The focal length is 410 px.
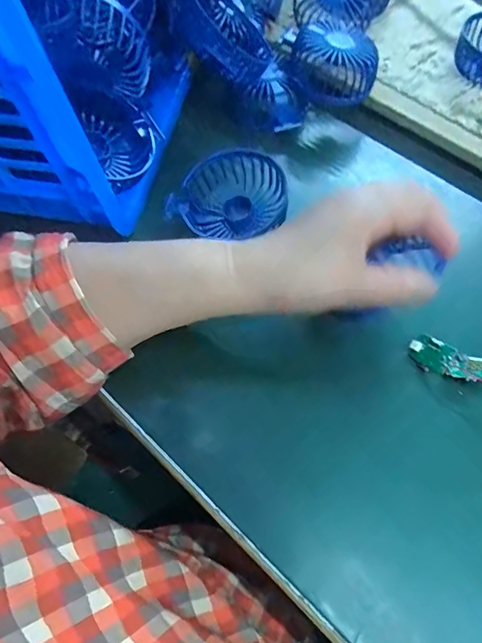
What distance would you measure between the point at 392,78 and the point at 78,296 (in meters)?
0.399

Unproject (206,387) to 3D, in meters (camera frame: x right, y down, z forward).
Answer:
(-0.029, 0.057, 0.350)

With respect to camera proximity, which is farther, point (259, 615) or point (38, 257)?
point (259, 615)

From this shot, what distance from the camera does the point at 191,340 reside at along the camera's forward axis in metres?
0.324

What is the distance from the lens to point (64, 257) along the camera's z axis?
263 millimetres

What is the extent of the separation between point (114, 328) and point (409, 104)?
0.372m

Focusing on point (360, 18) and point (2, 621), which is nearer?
point (2, 621)

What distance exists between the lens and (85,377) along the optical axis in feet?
0.922

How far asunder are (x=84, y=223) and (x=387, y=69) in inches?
13.85

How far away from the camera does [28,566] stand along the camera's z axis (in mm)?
215

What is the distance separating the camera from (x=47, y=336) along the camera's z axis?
26.0 cm

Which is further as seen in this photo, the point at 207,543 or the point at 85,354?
the point at 207,543

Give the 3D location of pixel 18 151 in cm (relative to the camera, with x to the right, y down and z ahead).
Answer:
(-16.3, -12.3, 32.9)

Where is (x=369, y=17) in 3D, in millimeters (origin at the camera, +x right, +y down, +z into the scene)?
(140, -327, 475)

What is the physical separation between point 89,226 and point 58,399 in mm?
158

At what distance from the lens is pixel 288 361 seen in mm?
350

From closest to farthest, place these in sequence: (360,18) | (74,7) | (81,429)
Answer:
(74,7) < (360,18) < (81,429)

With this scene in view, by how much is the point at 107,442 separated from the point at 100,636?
58.7 cm

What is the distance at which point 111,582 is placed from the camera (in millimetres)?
257

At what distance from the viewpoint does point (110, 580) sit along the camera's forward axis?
257 mm

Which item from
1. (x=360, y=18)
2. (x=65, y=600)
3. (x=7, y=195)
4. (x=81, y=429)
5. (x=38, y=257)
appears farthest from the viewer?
(x=81, y=429)

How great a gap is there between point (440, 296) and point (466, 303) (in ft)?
0.072

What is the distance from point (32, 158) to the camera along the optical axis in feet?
1.090
